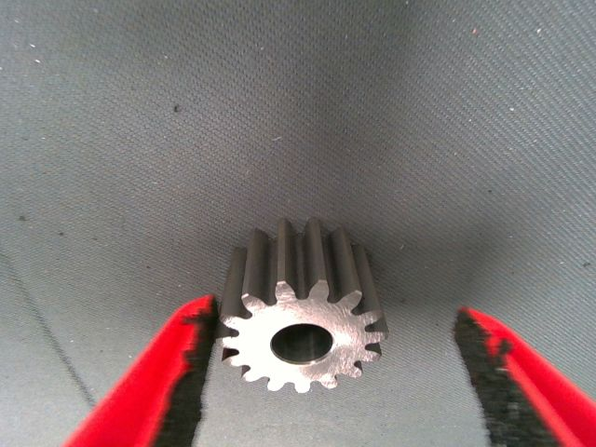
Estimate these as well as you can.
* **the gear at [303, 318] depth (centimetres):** 8.1
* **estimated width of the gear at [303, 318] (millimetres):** 35
